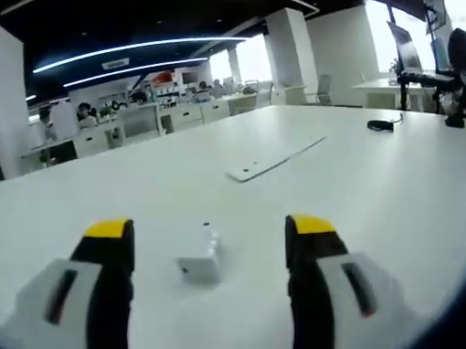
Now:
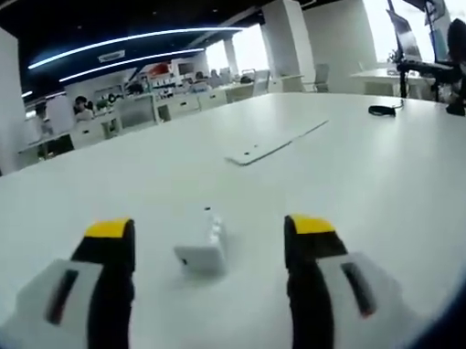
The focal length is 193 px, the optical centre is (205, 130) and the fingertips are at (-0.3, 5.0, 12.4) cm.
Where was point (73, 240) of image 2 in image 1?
[73, 242]
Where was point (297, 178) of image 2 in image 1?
[293, 195]
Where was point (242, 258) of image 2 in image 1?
[237, 268]
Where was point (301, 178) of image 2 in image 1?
[297, 195]
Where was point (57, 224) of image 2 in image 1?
[61, 231]
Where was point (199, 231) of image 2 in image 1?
[198, 244]
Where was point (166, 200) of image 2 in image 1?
[168, 213]
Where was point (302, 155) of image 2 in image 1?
[301, 172]
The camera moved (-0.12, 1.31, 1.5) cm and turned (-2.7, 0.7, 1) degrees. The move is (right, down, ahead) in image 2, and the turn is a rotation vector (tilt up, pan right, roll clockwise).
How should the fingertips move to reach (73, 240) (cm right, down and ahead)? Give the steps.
In image 1: (73, 242)
Lens distortion: too large to triangulate
Estimated depth ~ 17.3 cm
Right of the camera ~ -16.9 cm
Down from the camera ~ 14.1 cm
Offset = (right, down, depth) - fingertips = (-16.9, 14.1, 17.3) - (-0.3, 5.0, 12.4) = (-16.6, 9.1, 4.9) cm
Between the fingers? no
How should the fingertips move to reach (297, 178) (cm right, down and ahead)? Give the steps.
In image 1: (293, 195)
Lens distortion: too large to triangulate
Estimated depth ~ 23.3 cm
Right of the camera ~ 12.4 cm
Down from the camera ~ 6.5 cm
Offset = (right, down, depth) - fingertips = (12.4, 6.5, 23.3) - (-0.3, 5.0, 12.4) = (12.7, 1.5, 10.9) cm
Between the fingers? no
